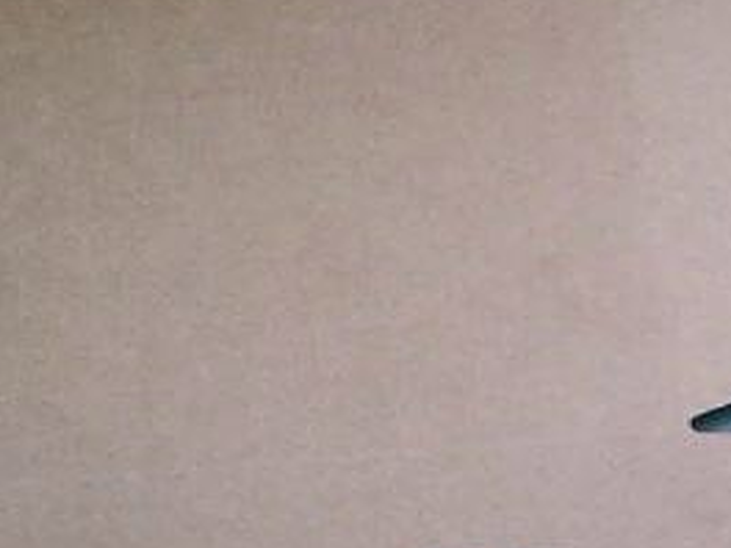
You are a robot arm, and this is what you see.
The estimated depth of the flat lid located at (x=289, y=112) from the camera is 26.8 cm.
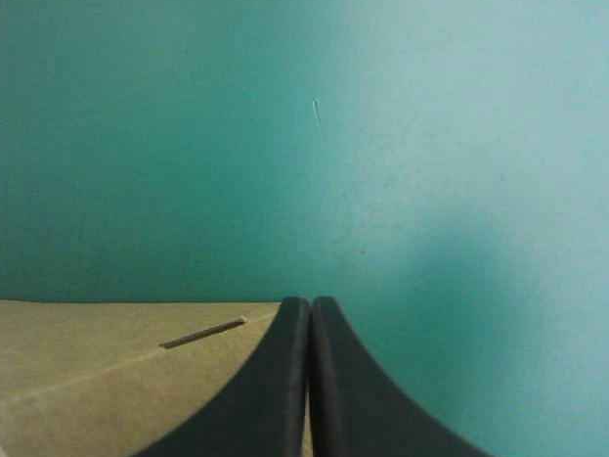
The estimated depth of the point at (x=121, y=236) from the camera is 30.6 cm.
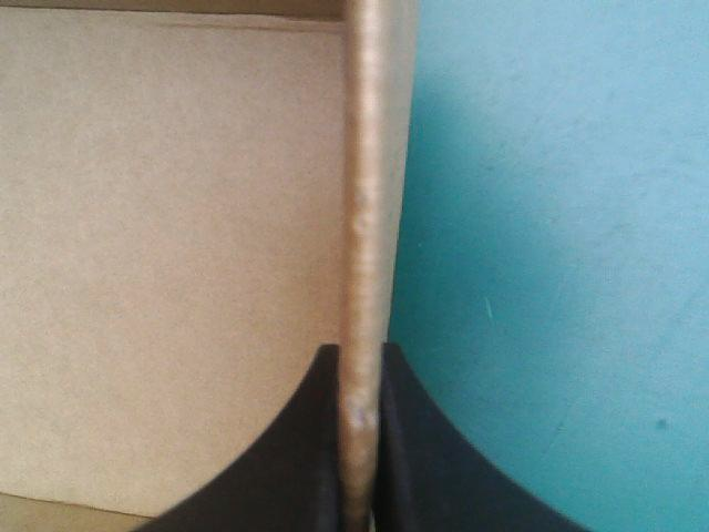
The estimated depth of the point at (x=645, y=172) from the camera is 19.7 cm.
